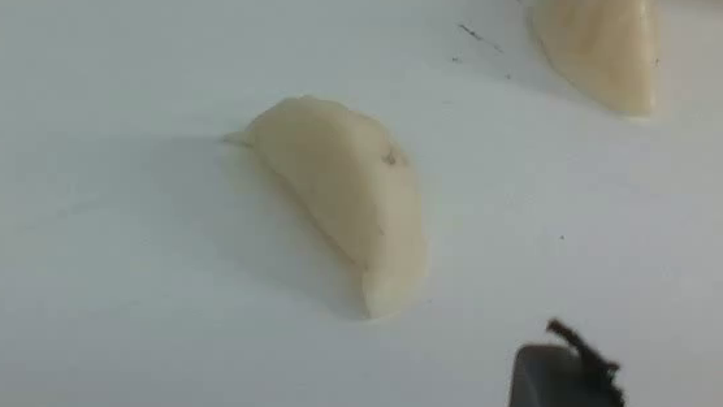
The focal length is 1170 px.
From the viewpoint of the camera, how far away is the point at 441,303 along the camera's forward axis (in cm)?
26.2

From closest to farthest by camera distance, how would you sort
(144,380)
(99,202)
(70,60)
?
(144,380)
(99,202)
(70,60)

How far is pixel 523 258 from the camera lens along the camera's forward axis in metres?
0.275

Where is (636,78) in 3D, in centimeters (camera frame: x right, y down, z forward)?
(7.2, -3.3, 31.7)

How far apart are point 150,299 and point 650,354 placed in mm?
108

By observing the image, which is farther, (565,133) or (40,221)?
(565,133)

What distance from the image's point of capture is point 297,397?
9.39 inches

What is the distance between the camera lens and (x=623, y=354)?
261mm

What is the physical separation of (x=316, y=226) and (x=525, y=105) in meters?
0.075

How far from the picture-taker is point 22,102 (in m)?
0.280

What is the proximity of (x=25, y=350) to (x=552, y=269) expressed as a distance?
11.9cm

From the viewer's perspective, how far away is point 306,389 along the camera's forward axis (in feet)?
0.787

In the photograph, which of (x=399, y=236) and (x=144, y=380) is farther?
(x=399, y=236)

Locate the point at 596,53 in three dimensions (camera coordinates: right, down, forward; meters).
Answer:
(0.062, -0.040, 0.319)

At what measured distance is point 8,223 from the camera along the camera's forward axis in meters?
0.254

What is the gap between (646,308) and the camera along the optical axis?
0.272m

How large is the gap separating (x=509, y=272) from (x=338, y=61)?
0.250 feet

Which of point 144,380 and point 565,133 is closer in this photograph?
point 144,380

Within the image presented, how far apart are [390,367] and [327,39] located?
10.5cm

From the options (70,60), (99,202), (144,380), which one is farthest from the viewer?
(70,60)

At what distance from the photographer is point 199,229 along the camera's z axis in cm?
26.3

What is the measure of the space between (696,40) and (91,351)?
0.655 ft

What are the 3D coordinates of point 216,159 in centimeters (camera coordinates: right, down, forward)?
(-3.5, -1.1, 27.9)
